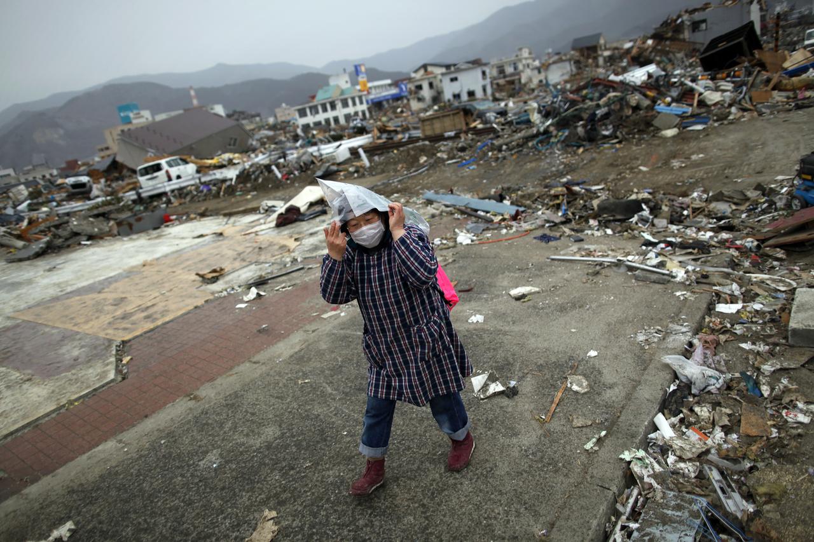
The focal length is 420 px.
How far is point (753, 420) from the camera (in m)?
2.51
